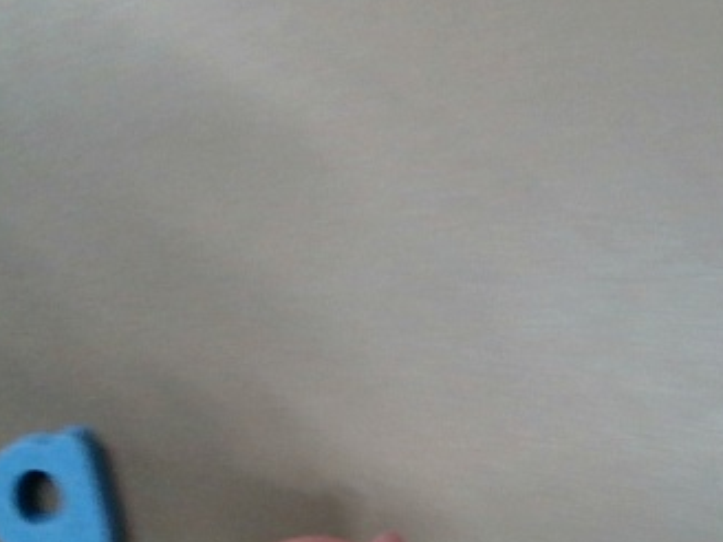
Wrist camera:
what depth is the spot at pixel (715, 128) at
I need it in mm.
179
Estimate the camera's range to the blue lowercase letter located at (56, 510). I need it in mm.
179
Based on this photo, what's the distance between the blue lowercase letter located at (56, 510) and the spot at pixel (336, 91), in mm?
106
